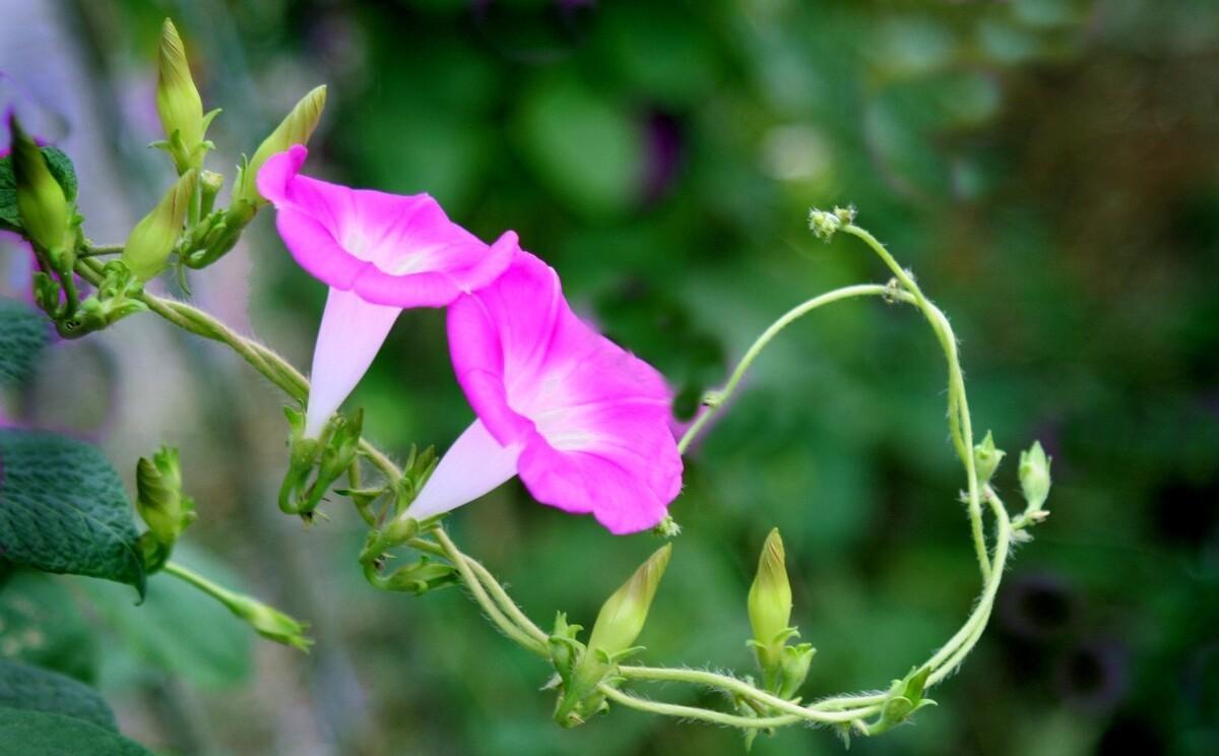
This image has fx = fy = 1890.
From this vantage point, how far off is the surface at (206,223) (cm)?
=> 42.9 cm
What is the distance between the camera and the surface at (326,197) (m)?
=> 0.426 m
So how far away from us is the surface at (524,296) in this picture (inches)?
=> 17.0 in
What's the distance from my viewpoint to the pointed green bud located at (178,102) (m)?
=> 0.435 m
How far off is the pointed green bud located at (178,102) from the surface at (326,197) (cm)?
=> 4.3 cm
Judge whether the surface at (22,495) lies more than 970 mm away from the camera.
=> No
